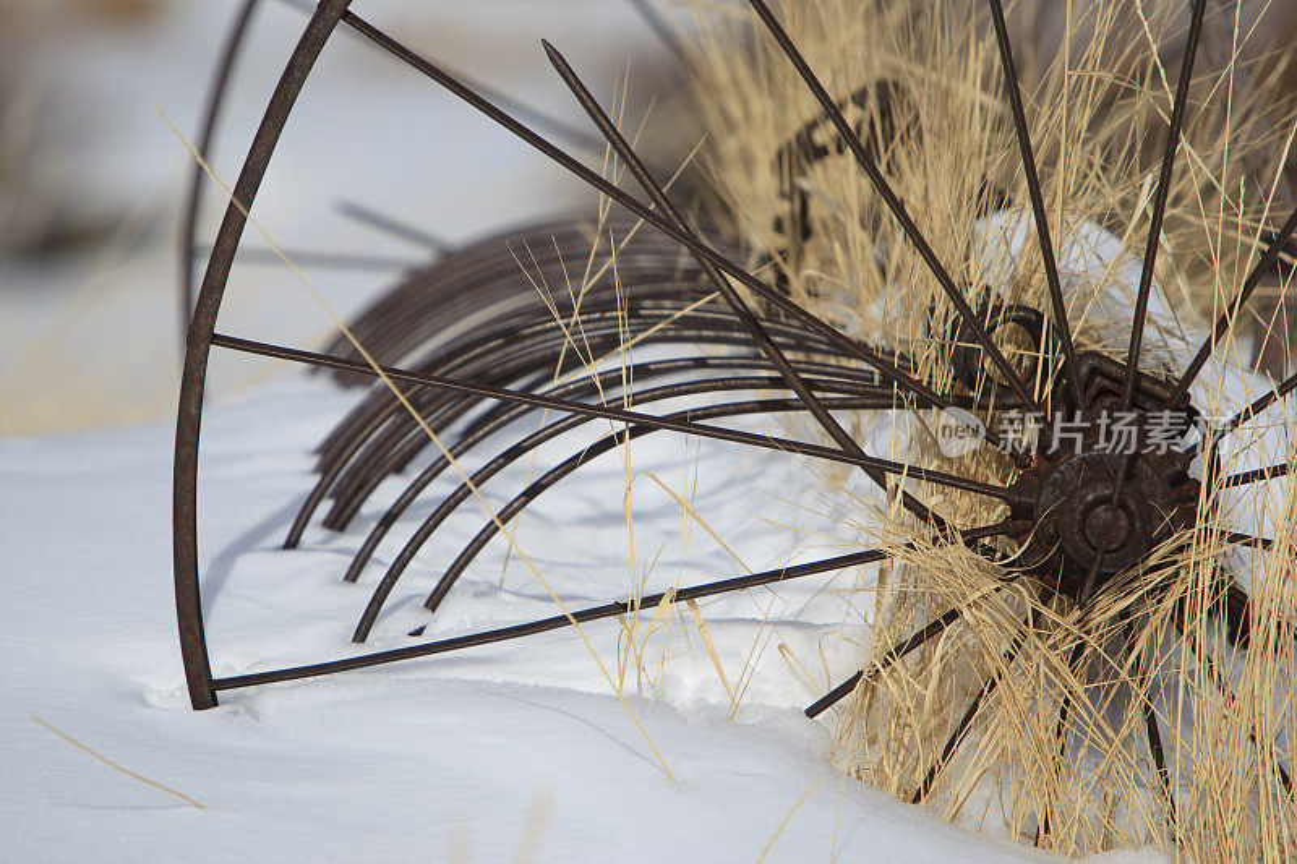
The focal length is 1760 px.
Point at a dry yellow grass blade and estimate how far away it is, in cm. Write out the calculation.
Position in the image: (432, 436)
Endpoints: (154, 106), (675, 777)
Span in the image = √((675 − 154)² + (777 − 106)²) = 850 px
Actual span ≈ 55.9 cm
Depth = focal length × actual span / span in the image = 1760 × 55.9 / 850 = 115.7 cm
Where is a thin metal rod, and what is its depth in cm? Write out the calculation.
Position in the image: (589, 412)
Endpoints: (213, 341), (1004, 490)
Span in the image = √((1004 − 213)² + (490 − 341)²) = 805 px
Actual span ≈ 57.3 cm
Depth = focal length × actual span / span in the image = 1760 × 57.3 / 805 = 125.3 cm
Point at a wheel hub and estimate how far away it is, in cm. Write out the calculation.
Position in the image: (1106, 485)
Endpoints: (1057, 592), (1151, 381)
Span in the image = √((1151 − 1057)² + (592 − 381)²) = 231 px
Actual span ≈ 16.2 cm
Depth = focal length × actual span / span in the image = 1760 × 16.2 / 231 = 123.4 cm
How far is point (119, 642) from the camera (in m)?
1.361
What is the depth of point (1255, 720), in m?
1.169
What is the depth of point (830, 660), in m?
1.349
